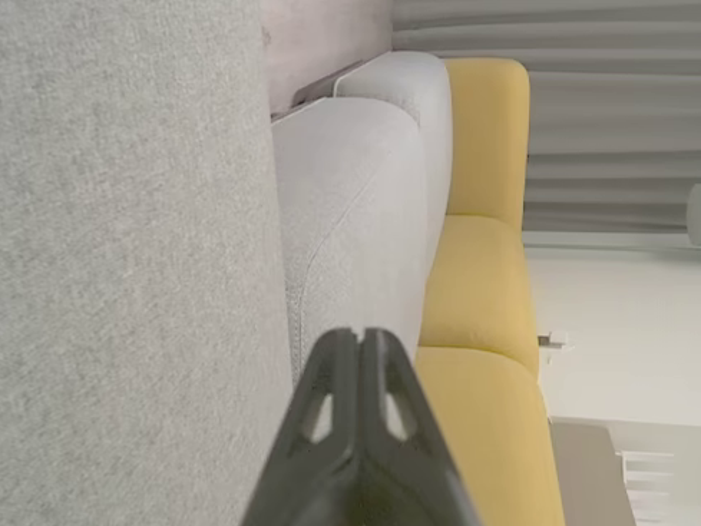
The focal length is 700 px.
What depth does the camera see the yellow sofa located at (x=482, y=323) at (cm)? 186.5 centimetres
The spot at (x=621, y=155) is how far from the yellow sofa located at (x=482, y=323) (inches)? 82.7 inches
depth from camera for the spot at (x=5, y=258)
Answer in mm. 158 millimetres
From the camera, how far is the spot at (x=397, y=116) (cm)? 149.3 centimetres
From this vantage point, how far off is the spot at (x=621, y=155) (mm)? 3561 millimetres
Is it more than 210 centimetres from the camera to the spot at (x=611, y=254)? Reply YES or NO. YES
